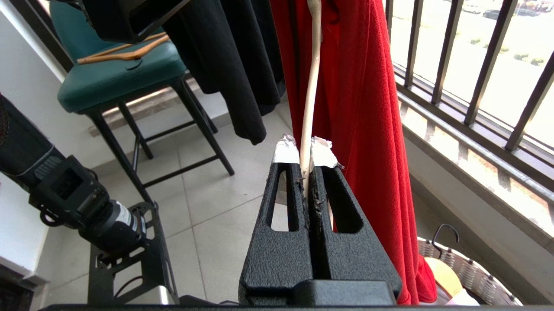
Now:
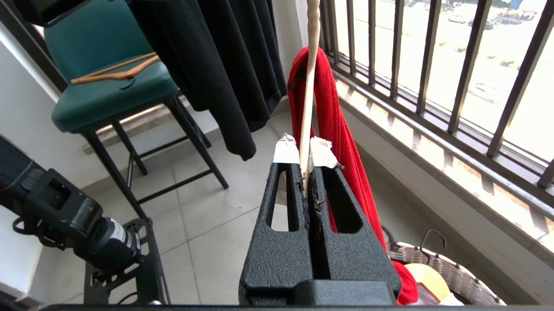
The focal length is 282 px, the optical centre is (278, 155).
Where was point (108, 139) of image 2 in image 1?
[115, 121]
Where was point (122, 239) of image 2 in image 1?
[127, 222]
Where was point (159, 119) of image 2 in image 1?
[165, 102]
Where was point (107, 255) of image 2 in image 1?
[112, 237]
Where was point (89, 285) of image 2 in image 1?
[94, 267]
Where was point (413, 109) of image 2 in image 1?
[429, 99]
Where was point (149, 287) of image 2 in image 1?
[155, 272]
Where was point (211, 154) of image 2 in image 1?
[218, 140]
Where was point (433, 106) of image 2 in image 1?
[449, 97]
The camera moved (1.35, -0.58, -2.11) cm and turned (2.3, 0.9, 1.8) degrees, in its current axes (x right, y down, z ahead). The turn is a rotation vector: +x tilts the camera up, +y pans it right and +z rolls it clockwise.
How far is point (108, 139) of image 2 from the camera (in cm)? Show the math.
Same point in image 1: (115, 121)
Lens distortion: small
With the camera's turn undone = (115, 121) rotated by (-2.3, -0.9, -1.8) degrees = (109, 137)
Shift in y = 137 − 139 = -2 px, too small to triangulate
Depth by eye ≈ 145.0 cm
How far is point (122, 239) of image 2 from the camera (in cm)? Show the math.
Same point in image 1: (127, 222)
Lens distortion: small
With the camera's turn undone = (127, 222) rotated by (-2.3, -0.9, -1.8) degrees = (122, 240)
Shift in y = 240 − 239 = 1 px, too small to triangulate
Depth by eye ≈ 56.7 cm
